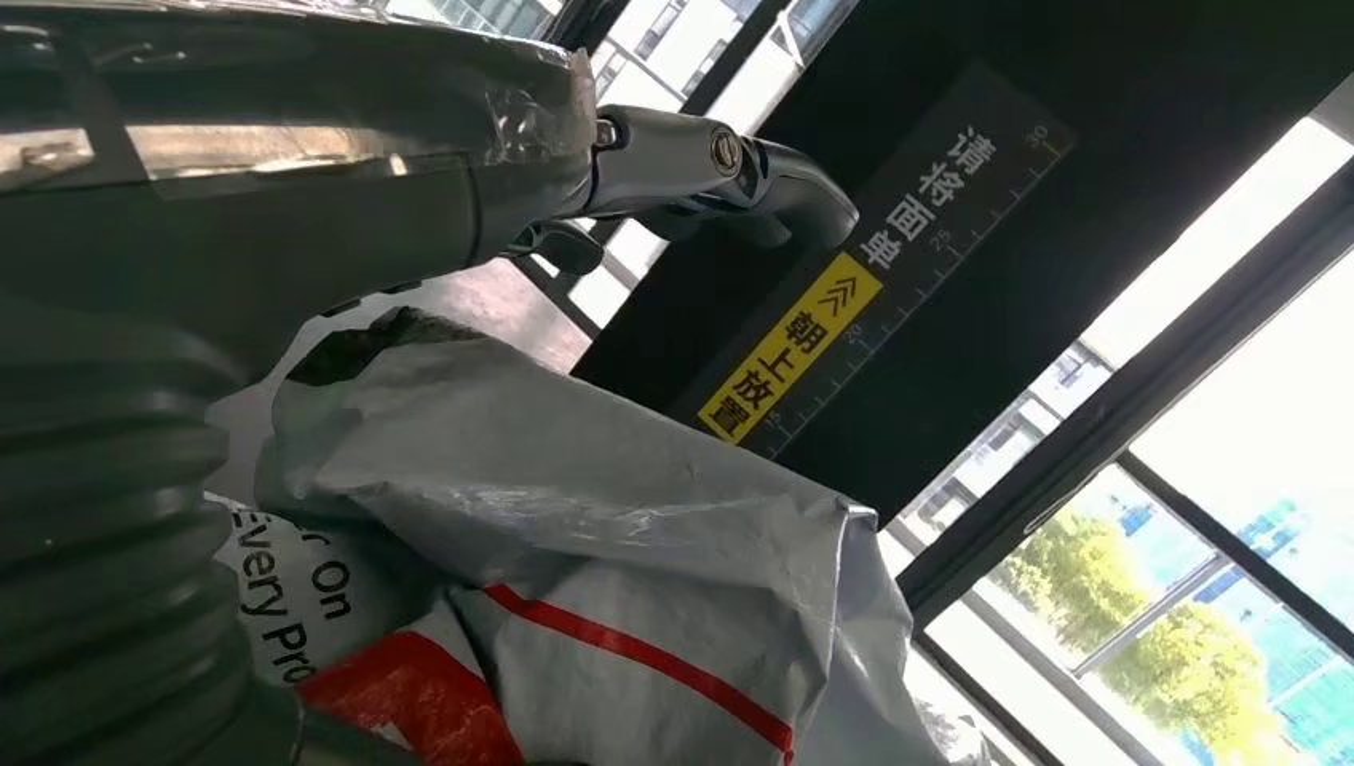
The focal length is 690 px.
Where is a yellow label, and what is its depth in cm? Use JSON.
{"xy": [843, 291], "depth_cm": 24.4}
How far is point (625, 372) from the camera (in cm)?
27.3
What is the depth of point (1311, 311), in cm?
147.4
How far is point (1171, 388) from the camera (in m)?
1.566
